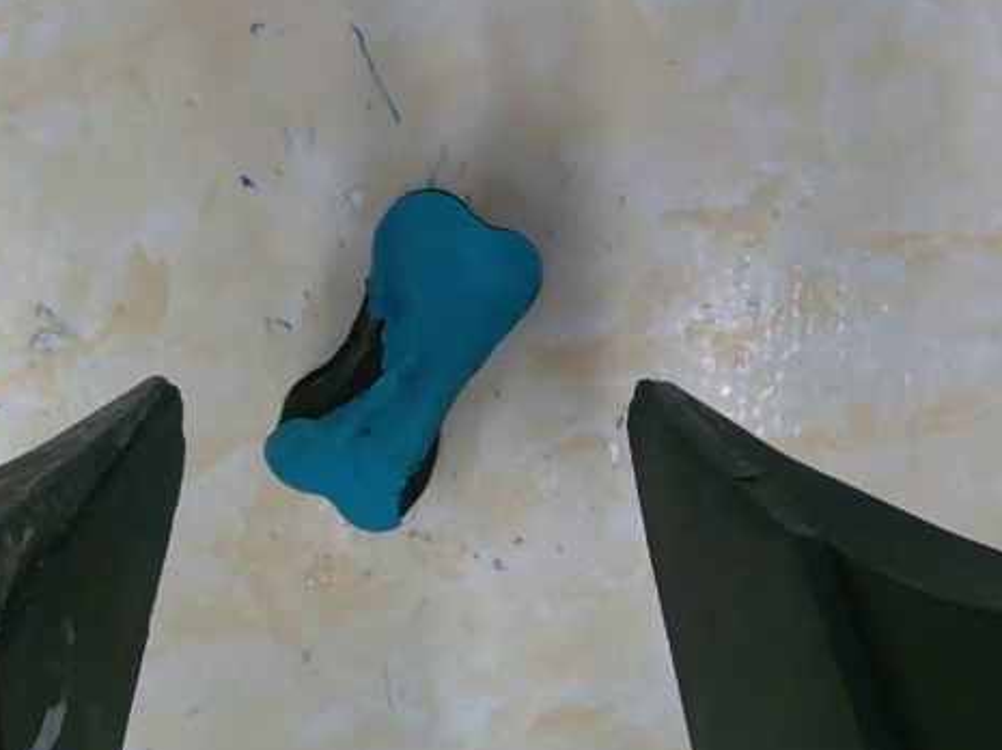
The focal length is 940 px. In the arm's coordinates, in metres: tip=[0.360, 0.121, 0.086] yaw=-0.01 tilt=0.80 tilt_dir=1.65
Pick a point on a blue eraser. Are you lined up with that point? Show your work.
Blue eraser: pixel (455, 270)
Where the gripper would land, going straight down: (438, 353)
Error right in the picture ≈ 0.004 m
Error up in the picture ≈ 0.018 m
Picture right, in the arm's axes = (cos(yaw), sin(yaw)) = (cos(-0.01), sin(-0.01)) = (1.000, -0.010)
Picture up, in the arm's axes = (-sin(yaw), cos(yaw)) = (0.010, 1.000)
Move = error right × picture right + error up × picture up = 0.004 × (1.000, -0.010) + 0.018 × (0.010, 1.000) = (0.004, 0.018) m
Target = tip + move = (0.360, 0.121) + (0.004, 0.018) = (0.364, 0.139) m
Distance to move = √(0.004² + 0.018²) = 0.018 m
Lined up (within 0.02 m)? 0.018 < 0.02, so yes
